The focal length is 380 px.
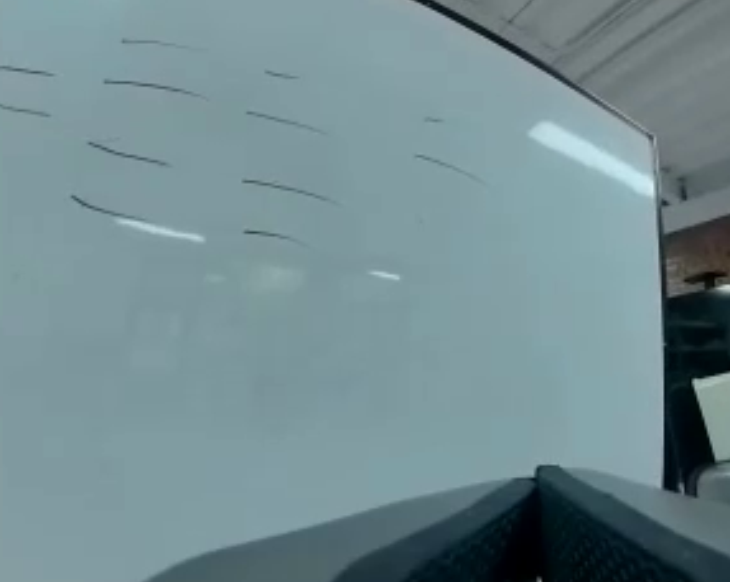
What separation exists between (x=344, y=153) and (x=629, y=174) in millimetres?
538

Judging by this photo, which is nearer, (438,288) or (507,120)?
(438,288)

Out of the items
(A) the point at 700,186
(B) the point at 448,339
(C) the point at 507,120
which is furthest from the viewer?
(A) the point at 700,186

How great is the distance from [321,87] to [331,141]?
0.238ft

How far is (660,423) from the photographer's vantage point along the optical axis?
50.9 centimetres

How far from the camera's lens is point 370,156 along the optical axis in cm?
45.9

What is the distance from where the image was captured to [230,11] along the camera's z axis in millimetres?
442

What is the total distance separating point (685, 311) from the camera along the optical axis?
154.6cm

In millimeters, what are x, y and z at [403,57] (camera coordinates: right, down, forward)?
(31, -321, 496)

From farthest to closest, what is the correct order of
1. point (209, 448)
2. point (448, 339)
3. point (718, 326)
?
point (718, 326), point (448, 339), point (209, 448)

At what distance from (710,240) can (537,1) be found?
83.68 inches

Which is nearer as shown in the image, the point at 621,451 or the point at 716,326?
the point at 621,451

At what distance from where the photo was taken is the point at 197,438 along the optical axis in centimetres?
36.6

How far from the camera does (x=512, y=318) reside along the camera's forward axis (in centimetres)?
47.0

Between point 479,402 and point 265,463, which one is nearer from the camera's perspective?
point 265,463

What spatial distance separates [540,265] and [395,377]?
10.16 inches

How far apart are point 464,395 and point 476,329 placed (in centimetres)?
8.2

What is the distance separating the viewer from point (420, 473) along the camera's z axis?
1.335ft

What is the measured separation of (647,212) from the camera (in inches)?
23.17

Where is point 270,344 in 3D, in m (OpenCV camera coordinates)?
(-0.092, 0.051, 0.398)

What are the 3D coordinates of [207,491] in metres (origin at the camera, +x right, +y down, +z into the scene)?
(-0.158, 0.181, 0.359)

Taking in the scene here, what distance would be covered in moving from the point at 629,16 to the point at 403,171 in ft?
5.61

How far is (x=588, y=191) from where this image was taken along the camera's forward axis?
551mm
